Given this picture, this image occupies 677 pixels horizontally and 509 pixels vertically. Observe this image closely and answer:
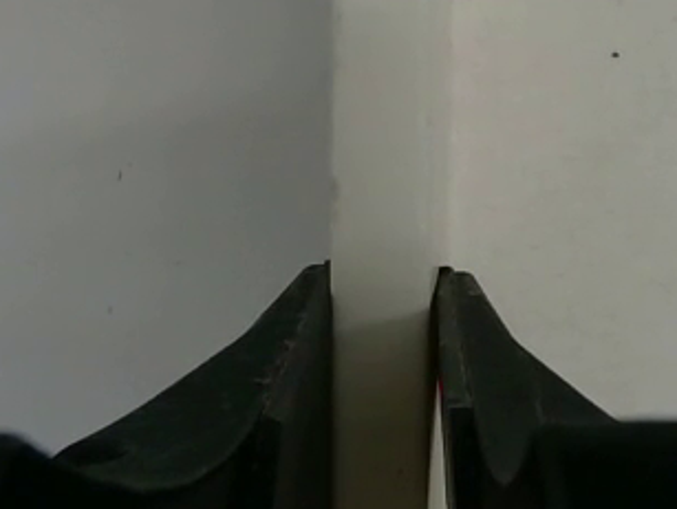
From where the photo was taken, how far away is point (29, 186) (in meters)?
0.435

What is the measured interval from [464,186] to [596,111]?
28 mm

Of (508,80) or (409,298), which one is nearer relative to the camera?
(409,298)

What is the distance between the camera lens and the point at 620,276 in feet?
0.523

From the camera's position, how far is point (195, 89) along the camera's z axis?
41.3 cm

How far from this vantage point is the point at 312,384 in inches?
3.75

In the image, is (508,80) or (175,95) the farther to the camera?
(175,95)

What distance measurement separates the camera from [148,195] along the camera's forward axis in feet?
1.390

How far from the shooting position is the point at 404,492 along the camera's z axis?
13.3cm

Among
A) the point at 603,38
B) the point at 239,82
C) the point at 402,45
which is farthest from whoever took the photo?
the point at 239,82

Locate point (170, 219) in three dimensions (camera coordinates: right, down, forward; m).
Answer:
(-0.079, -0.018, 0.423)

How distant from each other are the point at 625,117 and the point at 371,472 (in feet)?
0.256

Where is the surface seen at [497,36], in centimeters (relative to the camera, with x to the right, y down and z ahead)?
(3.0, -4.1, 15.6)

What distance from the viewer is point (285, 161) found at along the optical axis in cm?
40.9

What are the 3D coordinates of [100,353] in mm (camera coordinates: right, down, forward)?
(-114, 47, 439)

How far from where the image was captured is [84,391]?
44.3 cm

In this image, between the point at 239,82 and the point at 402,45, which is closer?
the point at 402,45

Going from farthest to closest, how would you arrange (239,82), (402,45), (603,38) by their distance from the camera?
(239,82)
(603,38)
(402,45)

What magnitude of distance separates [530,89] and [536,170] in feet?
0.050

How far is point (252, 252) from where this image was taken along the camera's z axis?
41.7 cm

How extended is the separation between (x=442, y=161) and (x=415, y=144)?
0.082ft

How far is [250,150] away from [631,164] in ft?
0.902

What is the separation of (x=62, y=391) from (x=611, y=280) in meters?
0.346
